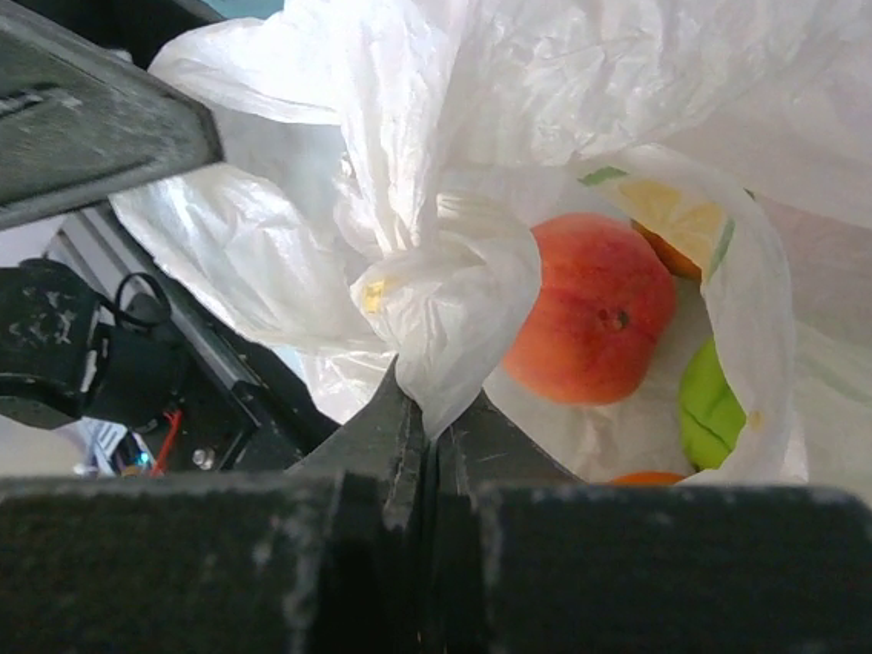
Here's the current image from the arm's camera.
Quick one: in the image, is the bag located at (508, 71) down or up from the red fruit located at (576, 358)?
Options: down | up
up
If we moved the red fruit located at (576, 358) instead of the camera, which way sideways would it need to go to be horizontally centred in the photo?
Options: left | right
left
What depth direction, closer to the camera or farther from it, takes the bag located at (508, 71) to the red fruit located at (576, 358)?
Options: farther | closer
farther
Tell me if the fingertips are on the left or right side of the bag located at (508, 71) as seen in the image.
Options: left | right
left
